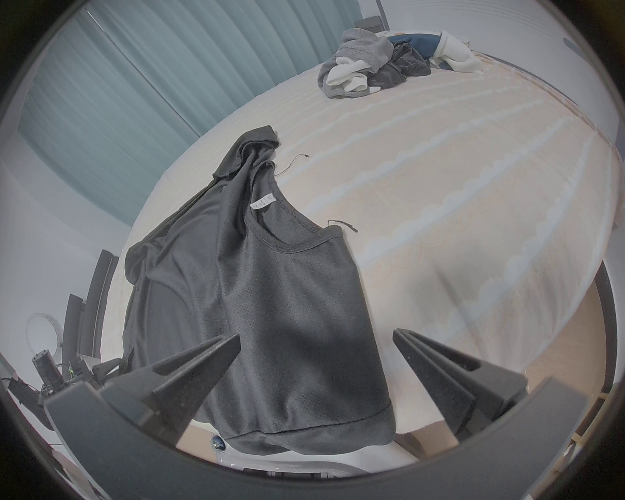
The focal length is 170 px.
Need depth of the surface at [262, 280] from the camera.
About 14.6 centimetres.

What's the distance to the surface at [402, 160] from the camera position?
About 15.8 centimetres.

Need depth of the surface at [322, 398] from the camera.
About 8.6 centimetres.

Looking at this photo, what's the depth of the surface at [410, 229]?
About 12.5 centimetres.

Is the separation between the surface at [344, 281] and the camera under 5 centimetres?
Nope.

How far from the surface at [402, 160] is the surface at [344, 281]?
About 14.7 centimetres.

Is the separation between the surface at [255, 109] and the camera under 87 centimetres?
Yep.

